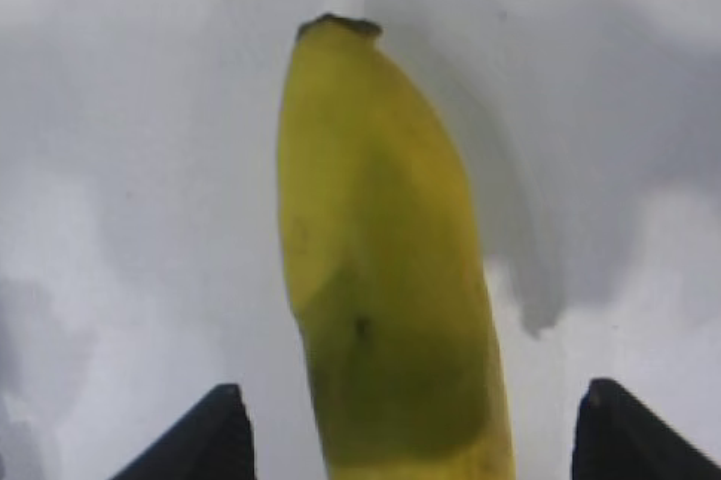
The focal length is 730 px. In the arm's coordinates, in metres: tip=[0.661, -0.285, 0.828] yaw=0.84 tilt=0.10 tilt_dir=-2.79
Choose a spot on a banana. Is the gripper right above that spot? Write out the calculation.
Banana: pixel (384, 274)
Spot straight below the gripper: (407, 402)
Offset right in the image ~ -0.004 m
Offset up in the image ~ 0.024 m
Image right, in the arm's axes = (cos(yaw), sin(yaw)) = (cos(0.84), sin(0.84)) = (0.667, 0.745)
Image up, in the arm's axes = (-sin(yaw), cos(yaw)) = (-0.745, 0.667)
Move = offset right * image right + offset up * image up = -0.004 * (0.667, 0.745) + 0.024 * (-0.745, 0.667) = (-0.021, 0.013) m
Target = tip + move = (0.661, -0.285) + (-0.021, 0.013) = (0.640, -0.272) m
Distance to move = sqrt((-0.021)**2 + 0.013**2) = 0.025 m
Lined up (within 0.02 m)? 0.025 >= 0.02, so no
